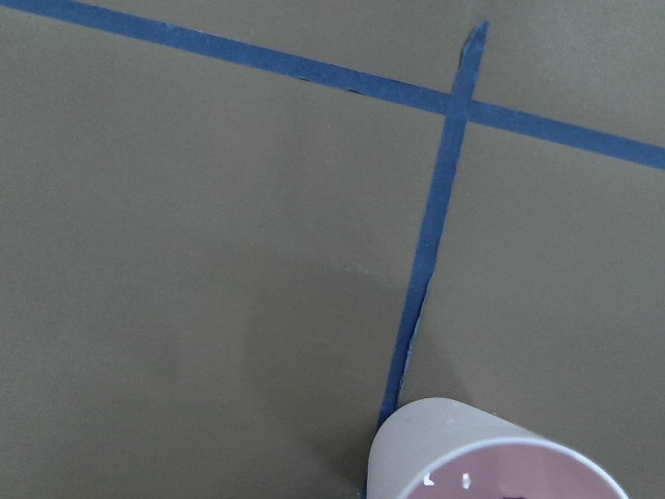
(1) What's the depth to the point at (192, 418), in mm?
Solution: I'd say 205 mm.
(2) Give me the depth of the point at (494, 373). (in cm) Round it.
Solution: 21 cm.
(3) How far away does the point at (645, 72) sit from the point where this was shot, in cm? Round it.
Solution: I'd estimate 22 cm.
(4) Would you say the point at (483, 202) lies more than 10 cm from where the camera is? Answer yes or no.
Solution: yes
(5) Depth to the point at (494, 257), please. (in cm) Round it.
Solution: It's roughly 21 cm from the lens.
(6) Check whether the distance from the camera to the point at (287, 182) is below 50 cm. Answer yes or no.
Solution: yes
